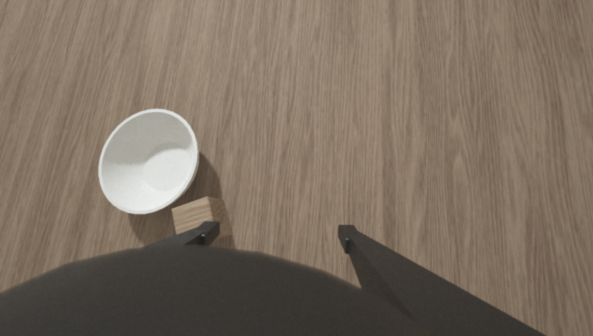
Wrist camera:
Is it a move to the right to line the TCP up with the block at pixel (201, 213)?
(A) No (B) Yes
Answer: A
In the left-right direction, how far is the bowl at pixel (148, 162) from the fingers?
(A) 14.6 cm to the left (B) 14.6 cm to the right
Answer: A
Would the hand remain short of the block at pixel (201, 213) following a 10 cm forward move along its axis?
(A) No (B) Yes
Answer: A
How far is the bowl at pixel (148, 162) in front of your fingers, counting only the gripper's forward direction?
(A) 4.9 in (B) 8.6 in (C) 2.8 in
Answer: A
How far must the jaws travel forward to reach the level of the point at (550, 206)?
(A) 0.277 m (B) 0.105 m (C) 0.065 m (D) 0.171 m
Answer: C
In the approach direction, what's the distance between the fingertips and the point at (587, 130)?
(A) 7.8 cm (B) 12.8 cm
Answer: A
